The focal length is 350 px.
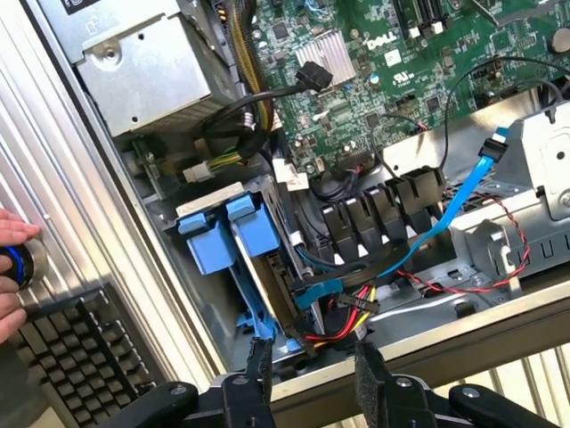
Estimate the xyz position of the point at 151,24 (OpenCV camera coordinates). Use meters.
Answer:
(-0.071, -0.103, 0.185)

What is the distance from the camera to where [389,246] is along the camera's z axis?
225 mm

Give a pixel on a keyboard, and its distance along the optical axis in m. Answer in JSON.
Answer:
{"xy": [81, 348], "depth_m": 0.383}

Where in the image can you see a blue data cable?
(463, 192)

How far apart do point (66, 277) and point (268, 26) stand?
35.0cm

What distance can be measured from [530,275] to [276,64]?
0.29 meters

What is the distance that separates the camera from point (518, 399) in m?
0.44

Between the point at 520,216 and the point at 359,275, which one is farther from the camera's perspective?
the point at 520,216

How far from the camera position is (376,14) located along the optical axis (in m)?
0.32

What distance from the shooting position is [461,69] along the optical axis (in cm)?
32.6

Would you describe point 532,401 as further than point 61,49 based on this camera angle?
Yes

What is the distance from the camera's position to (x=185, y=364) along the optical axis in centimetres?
42.6

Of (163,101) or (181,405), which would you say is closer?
(181,405)

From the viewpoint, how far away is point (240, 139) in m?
0.34

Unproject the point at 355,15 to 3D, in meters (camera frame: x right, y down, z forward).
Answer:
(0.065, -0.184, 0.316)

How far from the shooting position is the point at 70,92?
0.19 m

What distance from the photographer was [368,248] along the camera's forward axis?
28.1cm

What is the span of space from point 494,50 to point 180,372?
0.48 m

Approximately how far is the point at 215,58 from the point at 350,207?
0.16 m
